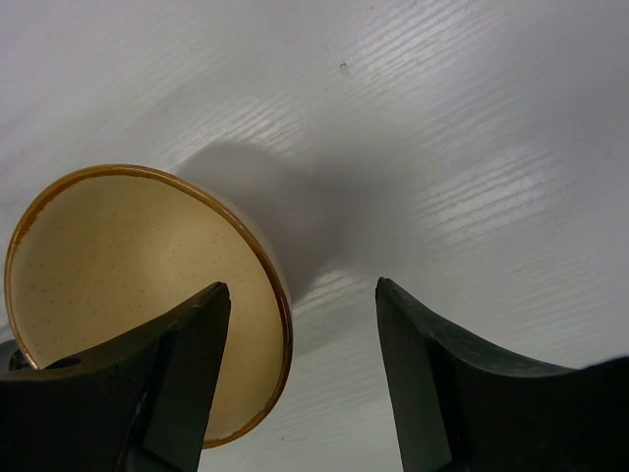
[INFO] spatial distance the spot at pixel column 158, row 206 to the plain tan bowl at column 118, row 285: 4.5cm
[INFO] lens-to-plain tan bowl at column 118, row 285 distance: 18.0cm
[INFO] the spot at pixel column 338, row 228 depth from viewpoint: 18.1cm
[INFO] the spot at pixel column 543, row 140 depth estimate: 15.9cm
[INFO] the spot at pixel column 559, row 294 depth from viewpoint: 17.7cm
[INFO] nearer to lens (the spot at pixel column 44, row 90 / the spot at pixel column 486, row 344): The spot at pixel column 486, row 344
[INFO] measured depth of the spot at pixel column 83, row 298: 16.8cm
